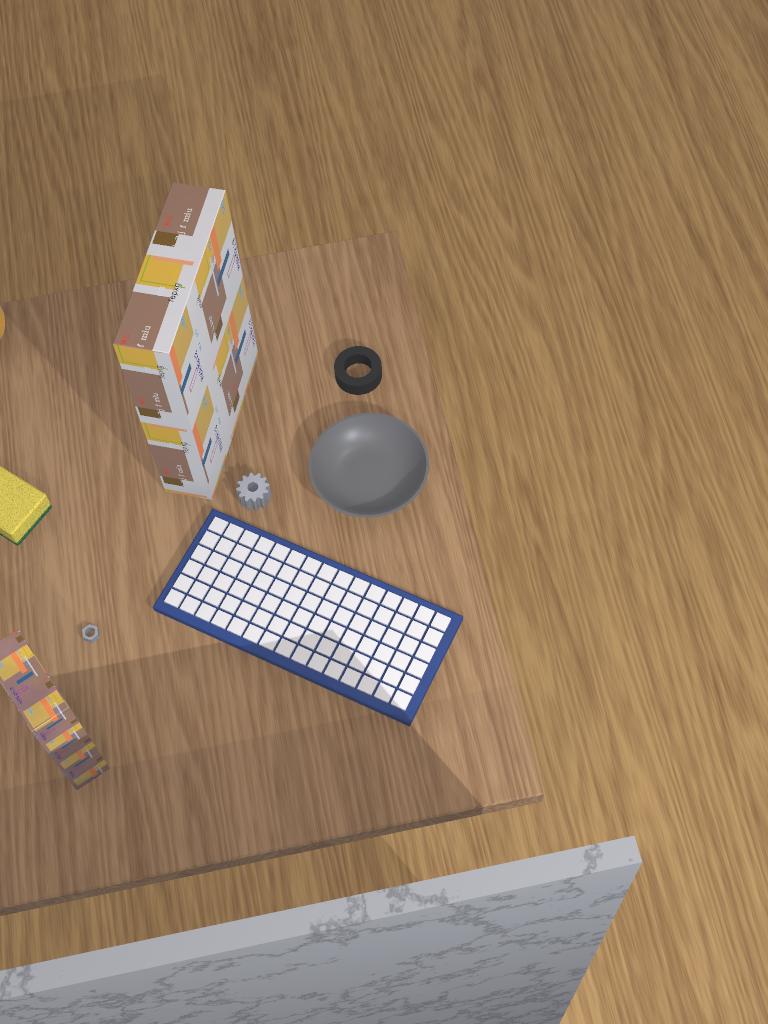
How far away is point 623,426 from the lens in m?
2.385

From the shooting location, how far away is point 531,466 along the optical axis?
7.728 ft

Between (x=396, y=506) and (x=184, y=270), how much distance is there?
354 mm

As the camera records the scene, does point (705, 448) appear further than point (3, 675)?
Yes

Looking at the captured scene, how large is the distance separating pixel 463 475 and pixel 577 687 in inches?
16.07

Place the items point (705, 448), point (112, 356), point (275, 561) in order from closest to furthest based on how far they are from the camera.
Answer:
point (275, 561) → point (112, 356) → point (705, 448)

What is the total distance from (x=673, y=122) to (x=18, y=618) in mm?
1726

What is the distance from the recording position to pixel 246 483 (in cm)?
155.7

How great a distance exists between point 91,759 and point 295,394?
486mm

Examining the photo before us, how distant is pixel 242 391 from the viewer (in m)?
1.620

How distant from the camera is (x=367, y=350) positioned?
163.8cm

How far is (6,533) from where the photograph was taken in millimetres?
1540

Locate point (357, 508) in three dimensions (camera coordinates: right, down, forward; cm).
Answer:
(-2.9, -0.4, 155.3)

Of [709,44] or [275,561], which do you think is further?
[709,44]

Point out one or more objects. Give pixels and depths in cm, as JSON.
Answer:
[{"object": "bowl", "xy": [368, 465], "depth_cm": 158.4}]

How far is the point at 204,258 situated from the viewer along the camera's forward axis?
137.8 centimetres

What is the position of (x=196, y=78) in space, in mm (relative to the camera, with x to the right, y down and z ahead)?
(-367, -848, 2785)

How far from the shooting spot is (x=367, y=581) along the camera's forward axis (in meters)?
1.507
